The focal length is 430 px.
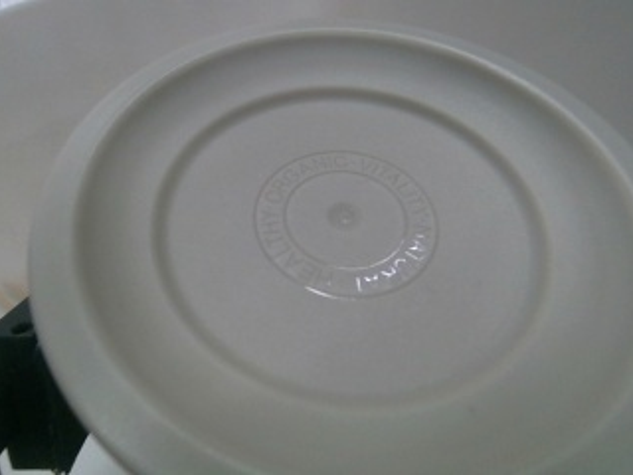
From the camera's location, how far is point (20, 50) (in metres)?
0.101

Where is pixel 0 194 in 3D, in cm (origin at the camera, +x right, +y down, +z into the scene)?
(-9.2, -1.2, 11.7)

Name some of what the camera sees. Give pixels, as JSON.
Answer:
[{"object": "round white lid", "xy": [357, 268]}]

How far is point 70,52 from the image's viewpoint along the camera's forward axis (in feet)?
0.357

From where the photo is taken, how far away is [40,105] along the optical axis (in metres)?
0.111

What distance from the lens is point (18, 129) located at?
0.363 feet

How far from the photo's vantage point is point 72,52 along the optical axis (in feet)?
0.359

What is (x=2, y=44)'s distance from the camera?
0.321 feet

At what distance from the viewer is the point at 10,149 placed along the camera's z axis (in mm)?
112

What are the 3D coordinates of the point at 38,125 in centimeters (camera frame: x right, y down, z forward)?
(-7.8, -3.1, 11.3)

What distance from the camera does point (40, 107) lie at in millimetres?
111
